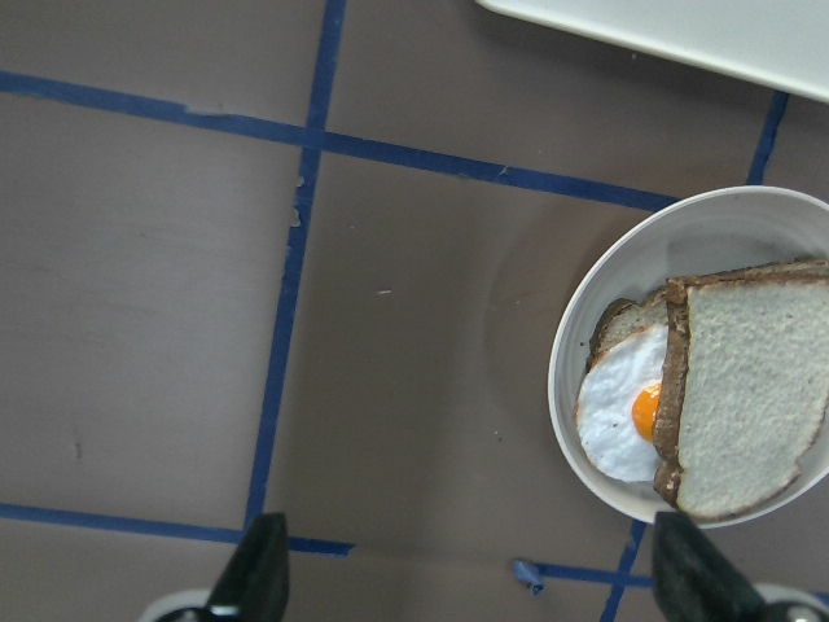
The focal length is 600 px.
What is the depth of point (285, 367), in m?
0.339
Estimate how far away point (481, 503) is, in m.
0.373
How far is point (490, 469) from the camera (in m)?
0.367
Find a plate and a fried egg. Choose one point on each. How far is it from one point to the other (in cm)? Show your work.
Plate: at (746, 226), depth ≈ 32.5 cm
Fried egg: at (623, 382), depth ≈ 33.2 cm
Offset across the image ≈ 10.7 cm
Depth offset = 33.2 − 32.5 = 0.7 cm
Straight-line distance = √(offset across the image² + depth offset²) = √(10.7² + 0.7²) = 10.7 cm
